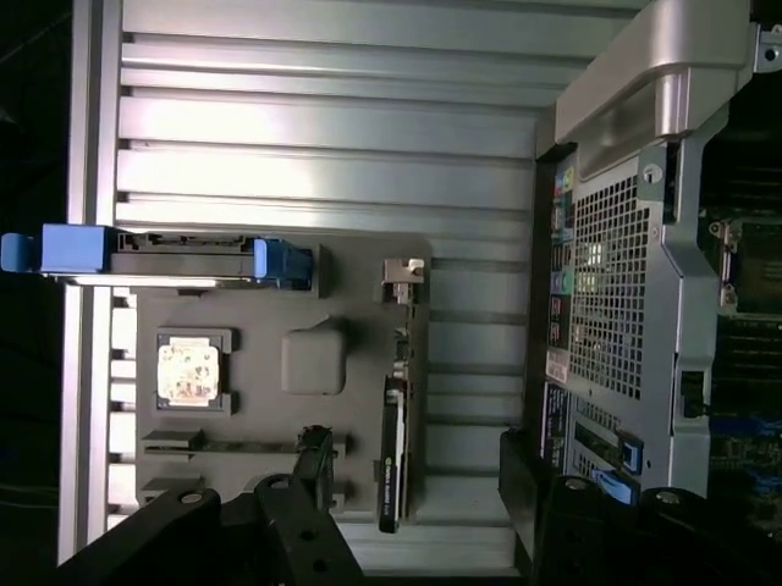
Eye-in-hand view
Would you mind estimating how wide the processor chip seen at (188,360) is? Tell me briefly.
Probably around 1.7in.
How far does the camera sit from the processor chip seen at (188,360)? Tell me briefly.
The camera is 13.5in from the processor chip seen at (188,360).
